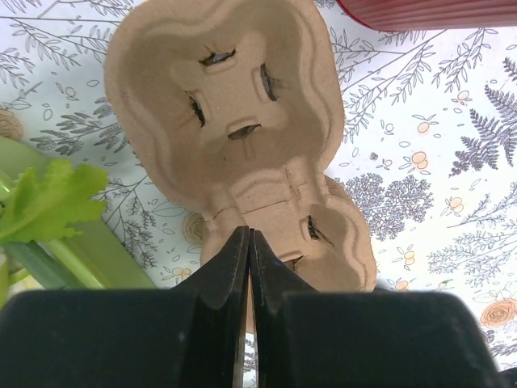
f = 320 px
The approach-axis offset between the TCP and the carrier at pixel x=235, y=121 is 7.7 centimetres.
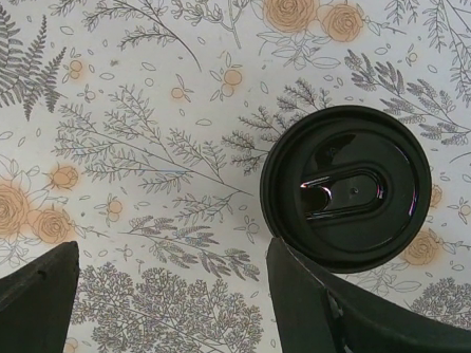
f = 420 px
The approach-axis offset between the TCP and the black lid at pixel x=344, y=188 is 5.8 centimetres.
